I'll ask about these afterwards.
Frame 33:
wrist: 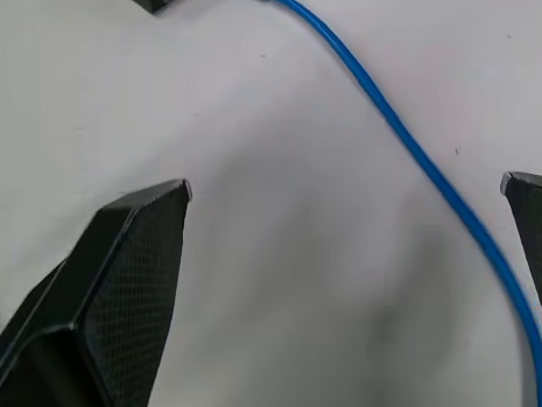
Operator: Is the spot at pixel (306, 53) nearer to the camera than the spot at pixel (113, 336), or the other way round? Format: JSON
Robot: {"estimate": "spot at pixel (113, 336)"}
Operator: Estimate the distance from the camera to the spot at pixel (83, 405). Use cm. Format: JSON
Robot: {"estimate_cm": 6.6}
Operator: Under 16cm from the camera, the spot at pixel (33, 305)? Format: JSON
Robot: {"estimate": true}
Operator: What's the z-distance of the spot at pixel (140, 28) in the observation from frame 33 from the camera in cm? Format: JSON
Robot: {"estimate_cm": 20.3}
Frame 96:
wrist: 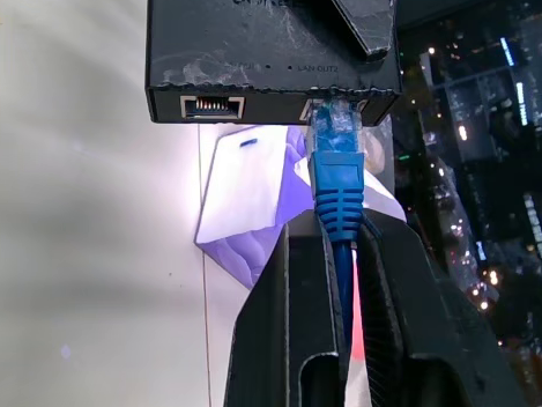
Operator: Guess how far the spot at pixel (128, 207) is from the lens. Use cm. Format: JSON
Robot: {"estimate_cm": 27.3}
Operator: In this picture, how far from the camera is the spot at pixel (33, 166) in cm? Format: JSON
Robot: {"estimate_cm": 21.7}
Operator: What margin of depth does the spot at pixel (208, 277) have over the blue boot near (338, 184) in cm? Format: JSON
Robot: {"estimate_cm": 23.9}
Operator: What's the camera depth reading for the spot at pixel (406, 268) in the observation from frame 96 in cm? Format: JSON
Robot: {"estimate_cm": 7.0}
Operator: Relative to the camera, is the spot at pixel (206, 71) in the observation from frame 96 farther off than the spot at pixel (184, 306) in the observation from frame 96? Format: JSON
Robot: {"estimate": false}
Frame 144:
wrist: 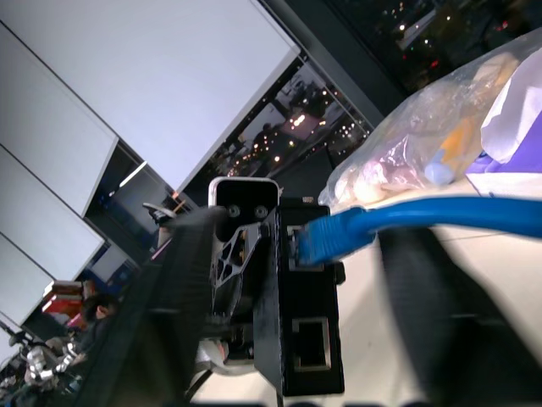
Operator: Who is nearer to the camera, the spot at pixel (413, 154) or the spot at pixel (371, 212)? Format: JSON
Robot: {"estimate": "spot at pixel (371, 212)"}
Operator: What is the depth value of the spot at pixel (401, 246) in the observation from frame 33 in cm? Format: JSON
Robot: {"estimate_cm": 15.4}
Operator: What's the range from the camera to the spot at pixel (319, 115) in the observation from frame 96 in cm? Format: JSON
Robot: {"estimate_cm": 10.1}
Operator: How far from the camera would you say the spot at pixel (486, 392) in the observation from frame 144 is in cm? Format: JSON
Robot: {"estimate_cm": 6.4}
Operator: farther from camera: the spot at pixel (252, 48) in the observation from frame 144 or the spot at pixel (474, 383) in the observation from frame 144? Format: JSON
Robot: {"estimate": "spot at pixel (252, 48) in the observation from frame 144"}
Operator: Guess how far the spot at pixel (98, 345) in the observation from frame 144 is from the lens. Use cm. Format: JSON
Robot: {"estimate_cm": 6.7}
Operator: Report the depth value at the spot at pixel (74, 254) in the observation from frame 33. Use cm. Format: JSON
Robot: {"estimate_cm": 7.0}
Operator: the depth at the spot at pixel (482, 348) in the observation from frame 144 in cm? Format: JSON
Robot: {"estimate_cm": 6.5}
